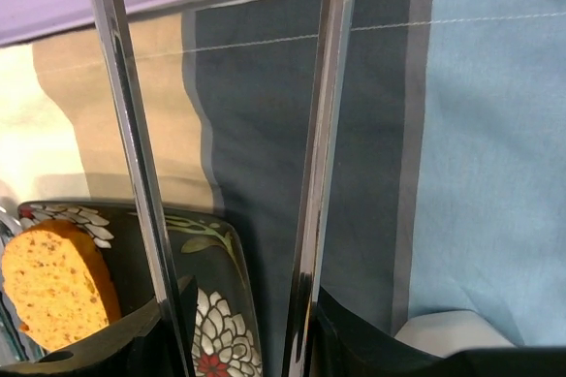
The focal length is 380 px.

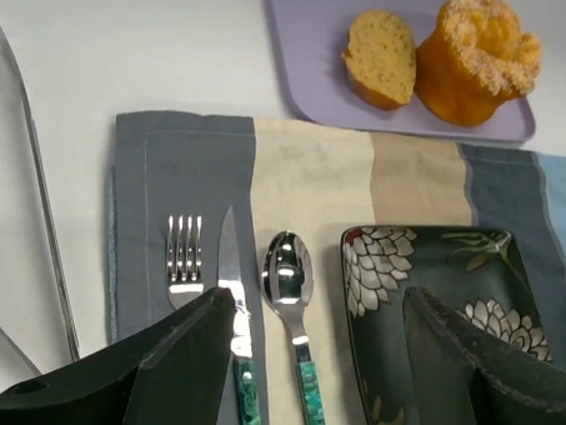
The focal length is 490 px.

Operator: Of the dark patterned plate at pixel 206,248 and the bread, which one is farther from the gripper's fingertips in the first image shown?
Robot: The bread.
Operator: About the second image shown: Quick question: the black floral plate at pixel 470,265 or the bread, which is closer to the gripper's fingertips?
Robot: The black floral plate.
